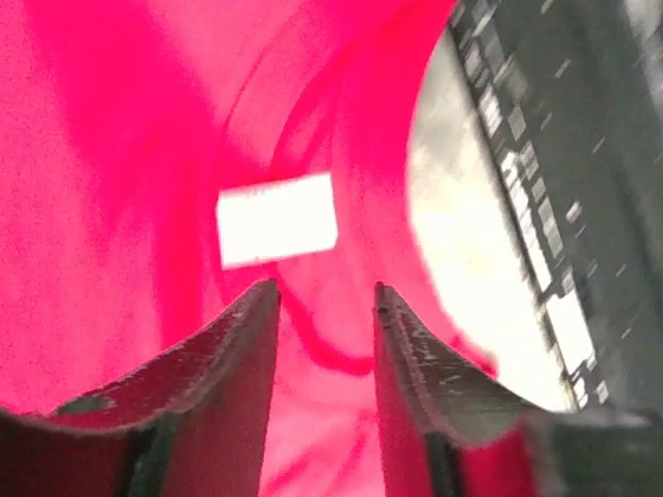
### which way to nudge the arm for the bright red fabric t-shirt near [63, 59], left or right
left

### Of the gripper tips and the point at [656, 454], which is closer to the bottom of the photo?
the point at [656, 454]

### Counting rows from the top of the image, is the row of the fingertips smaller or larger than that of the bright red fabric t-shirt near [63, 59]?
larger

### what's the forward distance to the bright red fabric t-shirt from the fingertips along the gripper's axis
about 10 centimetres

